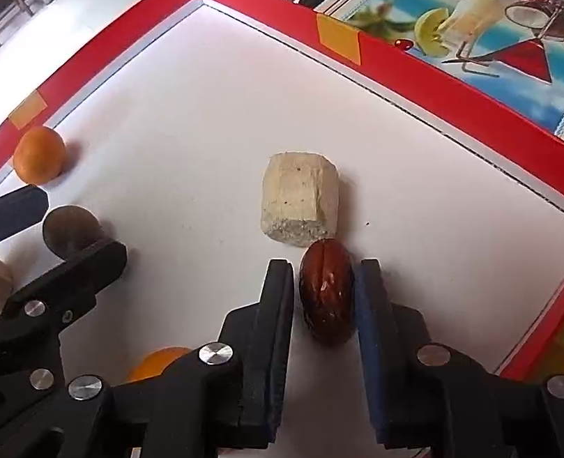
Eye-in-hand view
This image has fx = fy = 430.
depth of point (x=76, y=293)

133 millimeters

What's the camera depth reading for point (x=265, y=111)?

181 millimeters

Estimate depth: point (x=420, y=291).

125 millimeters

Please tell me the depth of point (x=216, y=109) as seen from the camera.

191 millimeters

Could you estimate how far point (x=542, y=200) is from the camera?

122 millimeters

How far apart, point to point, are point (x=420, y=291) and point (x=28, y=323)?

119 millimeters

